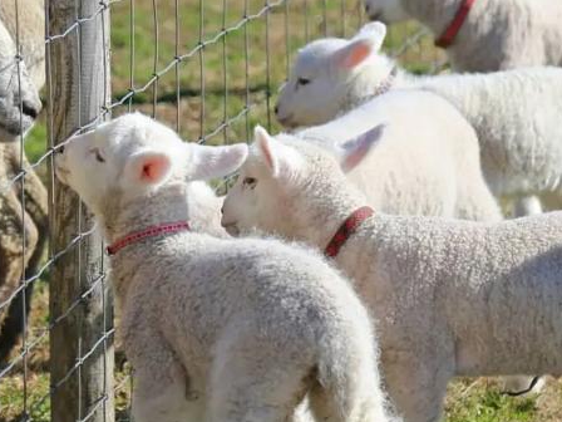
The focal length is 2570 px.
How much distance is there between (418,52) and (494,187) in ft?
20.3

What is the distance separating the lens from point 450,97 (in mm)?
9970

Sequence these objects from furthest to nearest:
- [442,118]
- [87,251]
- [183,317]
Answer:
1. [442,118]
2. [87,251]
3. [183,317]

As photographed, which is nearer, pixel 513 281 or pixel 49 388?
pixel 513 281

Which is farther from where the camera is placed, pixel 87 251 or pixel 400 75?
pixel 400 75

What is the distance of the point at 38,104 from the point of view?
8.20 meters

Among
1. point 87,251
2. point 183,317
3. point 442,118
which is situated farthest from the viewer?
point 442,118

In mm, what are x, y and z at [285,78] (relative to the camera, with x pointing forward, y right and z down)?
(15180, 26, -783)

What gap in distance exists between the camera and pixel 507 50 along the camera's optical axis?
11815 millimetres

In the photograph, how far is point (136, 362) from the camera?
22.3 ft

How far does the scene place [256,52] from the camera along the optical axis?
660 inches

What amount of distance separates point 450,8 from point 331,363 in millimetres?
6012

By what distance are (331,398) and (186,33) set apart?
10751 mm

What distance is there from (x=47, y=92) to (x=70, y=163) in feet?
2.43

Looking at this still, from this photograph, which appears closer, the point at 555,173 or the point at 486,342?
the point at 486,342

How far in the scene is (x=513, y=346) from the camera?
7386 millimetres

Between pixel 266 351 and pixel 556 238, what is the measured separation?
4.72 feet

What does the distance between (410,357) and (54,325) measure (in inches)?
47.8

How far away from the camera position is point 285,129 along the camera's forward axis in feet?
35.5

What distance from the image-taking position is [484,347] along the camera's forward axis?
7.39m

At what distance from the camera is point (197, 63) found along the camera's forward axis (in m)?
16.6

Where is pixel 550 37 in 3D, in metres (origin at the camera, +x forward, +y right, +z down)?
(12.01, 1.26, -0.81)

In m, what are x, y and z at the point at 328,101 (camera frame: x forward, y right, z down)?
(10.31, 0.19, -0.44)
